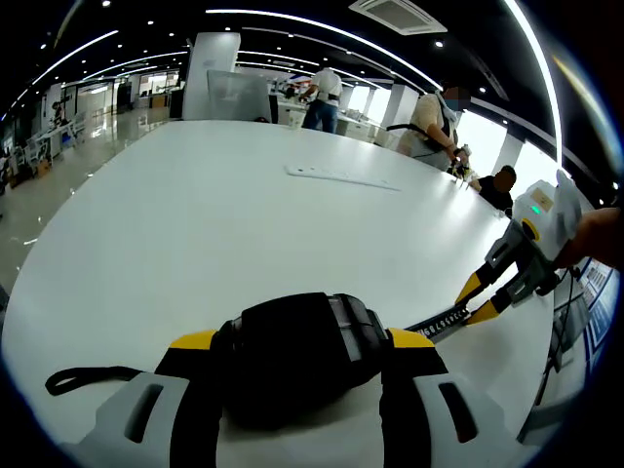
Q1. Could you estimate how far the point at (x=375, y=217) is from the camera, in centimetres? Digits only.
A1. 34.8

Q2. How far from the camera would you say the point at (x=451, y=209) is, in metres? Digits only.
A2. 0.556

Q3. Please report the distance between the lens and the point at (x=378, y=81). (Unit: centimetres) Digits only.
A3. 491.1

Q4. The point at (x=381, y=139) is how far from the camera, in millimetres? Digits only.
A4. 4333

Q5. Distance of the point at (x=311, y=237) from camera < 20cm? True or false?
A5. False

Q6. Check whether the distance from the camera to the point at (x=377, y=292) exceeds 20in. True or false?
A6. False

